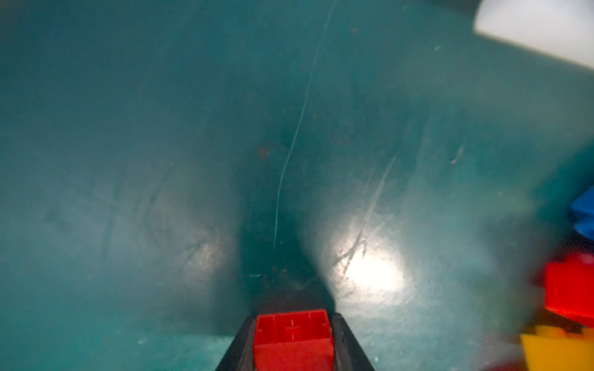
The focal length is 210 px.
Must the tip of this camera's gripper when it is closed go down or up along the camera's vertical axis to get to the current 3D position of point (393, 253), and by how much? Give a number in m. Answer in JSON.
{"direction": "up", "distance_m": 0.031}

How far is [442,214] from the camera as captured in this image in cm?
8.4

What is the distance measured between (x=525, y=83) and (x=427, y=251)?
0.06 metres

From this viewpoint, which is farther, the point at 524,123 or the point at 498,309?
the point at 498,309

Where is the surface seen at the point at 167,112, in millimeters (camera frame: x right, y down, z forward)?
(-42, -28, 69)

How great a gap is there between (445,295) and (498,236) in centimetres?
3.2

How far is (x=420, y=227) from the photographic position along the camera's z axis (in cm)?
8.6

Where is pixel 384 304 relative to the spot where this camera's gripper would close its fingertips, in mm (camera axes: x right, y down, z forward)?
(43, -7, 2)

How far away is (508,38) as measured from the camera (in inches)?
2.61

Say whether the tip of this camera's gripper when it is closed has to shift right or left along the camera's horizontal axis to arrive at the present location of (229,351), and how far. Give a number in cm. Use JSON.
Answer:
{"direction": "left", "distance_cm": 2.1}

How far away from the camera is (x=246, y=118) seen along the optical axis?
0.07 metres

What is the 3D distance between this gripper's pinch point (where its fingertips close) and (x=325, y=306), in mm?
17

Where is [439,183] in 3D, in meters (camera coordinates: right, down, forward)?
(0.057, -0.007, 0.080)

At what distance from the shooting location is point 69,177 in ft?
0.24

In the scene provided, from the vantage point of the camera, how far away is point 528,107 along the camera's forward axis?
0.241ft

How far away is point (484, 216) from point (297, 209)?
0.08 meters

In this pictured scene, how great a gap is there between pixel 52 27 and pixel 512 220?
17.3 centimetres

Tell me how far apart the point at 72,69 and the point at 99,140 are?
20mm

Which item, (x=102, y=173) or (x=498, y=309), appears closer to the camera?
(x=102, y=173)

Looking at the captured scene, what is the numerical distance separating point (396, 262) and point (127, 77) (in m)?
0.12

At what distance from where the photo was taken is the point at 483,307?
0.10 m

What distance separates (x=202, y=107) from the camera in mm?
69

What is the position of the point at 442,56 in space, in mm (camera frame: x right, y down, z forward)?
(49, -44, 68)

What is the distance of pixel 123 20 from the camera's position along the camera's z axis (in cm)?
6.2

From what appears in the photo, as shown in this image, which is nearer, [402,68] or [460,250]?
[402,68]
